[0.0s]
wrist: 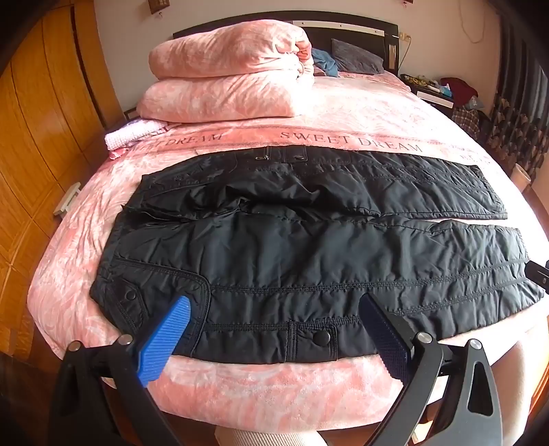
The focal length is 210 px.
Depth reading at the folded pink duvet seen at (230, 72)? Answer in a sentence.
Seen from the camera, the folded pink duvet seen at (230, 72) lies at a depth of 53.0 centimetres.
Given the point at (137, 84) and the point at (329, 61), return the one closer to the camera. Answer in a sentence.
Looking at the point at (137, 84) and the point at (329, 61), the camera sits closer to the point at (329, 61).
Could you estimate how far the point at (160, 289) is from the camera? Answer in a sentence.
In camera coordinates, the point at (160, 289) has a depth of 23.2 centimetres.
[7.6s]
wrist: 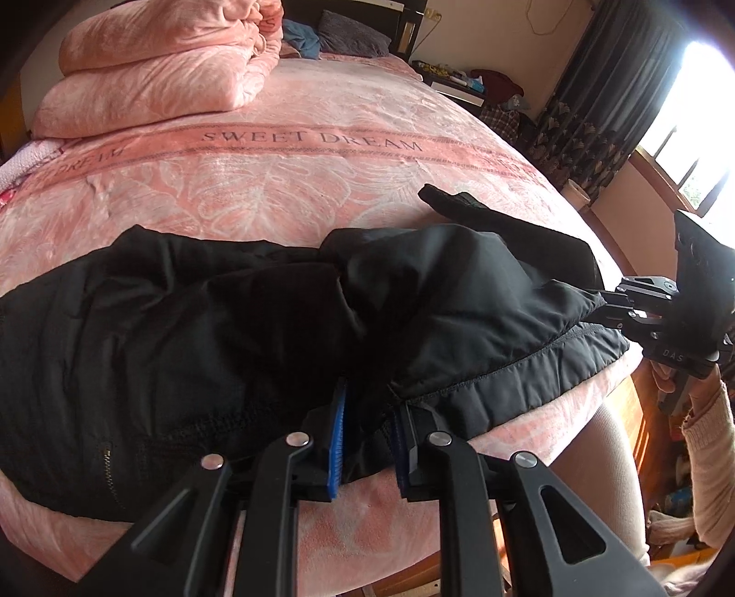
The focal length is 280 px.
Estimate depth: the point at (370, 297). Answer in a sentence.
Looking through the camera, the point at (370, 297) is about 14.8 centimetres away.
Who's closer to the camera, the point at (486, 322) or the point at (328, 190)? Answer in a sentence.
Out of the point at (486, 322) and the point at (328, 190), closest to the camera is the point at (486, 322).
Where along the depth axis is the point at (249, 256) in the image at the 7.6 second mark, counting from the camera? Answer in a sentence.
Along the camera's viewing axis, the point at (249, 256) in the image at the 7.6 second mark is 20.7 centimetres out.
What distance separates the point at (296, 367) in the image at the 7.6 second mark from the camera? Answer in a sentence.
The distance between the lens and the point at (296, 367) in the image at the 7.6 second mark is 15.8 centimetres.
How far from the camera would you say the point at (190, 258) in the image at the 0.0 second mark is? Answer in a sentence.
The depth of the point at (190, 258) in the image at the 0.0 second mark is 25.6 centimetres.
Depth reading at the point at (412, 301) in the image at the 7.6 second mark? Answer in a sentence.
The camera sees the point at (412, 301) in the image at the 7.6 second mark at a depth of 14.4 centimetres.
